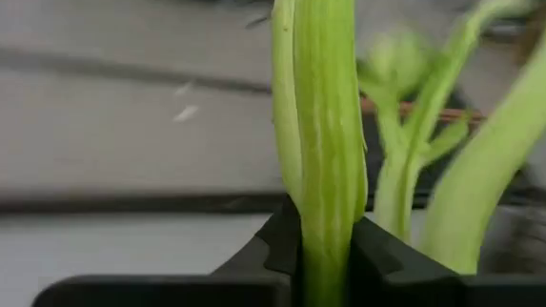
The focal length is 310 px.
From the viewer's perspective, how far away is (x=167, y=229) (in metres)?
0.275

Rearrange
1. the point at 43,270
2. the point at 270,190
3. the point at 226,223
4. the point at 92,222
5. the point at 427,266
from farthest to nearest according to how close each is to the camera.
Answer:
the point at 270,190 → the point at 226,223 → the point at 92,222 → the point at 43,270 → the point at 427,266

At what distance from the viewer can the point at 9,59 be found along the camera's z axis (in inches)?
13.33

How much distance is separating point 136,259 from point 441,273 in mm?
251

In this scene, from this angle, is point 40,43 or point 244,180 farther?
point 40,43

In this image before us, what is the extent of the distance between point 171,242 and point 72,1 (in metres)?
0.370

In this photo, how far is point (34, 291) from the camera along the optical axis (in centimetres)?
22.0

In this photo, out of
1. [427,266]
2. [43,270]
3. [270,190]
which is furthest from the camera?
[270,190]

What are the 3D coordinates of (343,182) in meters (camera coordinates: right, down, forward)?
(0.016, 0.007, 0.071)

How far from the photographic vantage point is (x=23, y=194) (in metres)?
0.259

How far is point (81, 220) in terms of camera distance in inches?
10.11

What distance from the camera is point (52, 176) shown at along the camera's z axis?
27.7 centimetres

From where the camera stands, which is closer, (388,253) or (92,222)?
(388,253)

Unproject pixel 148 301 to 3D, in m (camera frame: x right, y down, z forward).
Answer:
(-0.014, 0.017, 0.035)

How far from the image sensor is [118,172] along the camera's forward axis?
29.8 cm

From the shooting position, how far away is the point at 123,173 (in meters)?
0.298

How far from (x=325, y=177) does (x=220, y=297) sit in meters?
0.041

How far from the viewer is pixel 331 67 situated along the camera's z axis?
0.070m

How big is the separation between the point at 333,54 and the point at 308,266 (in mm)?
50

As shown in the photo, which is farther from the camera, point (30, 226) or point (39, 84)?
point (39, 84)

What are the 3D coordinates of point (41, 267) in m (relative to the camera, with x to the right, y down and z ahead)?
(-0.171, 0.084, 0.230)

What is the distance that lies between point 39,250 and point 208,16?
40.8 cm

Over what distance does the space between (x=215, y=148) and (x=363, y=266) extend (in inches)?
11.69
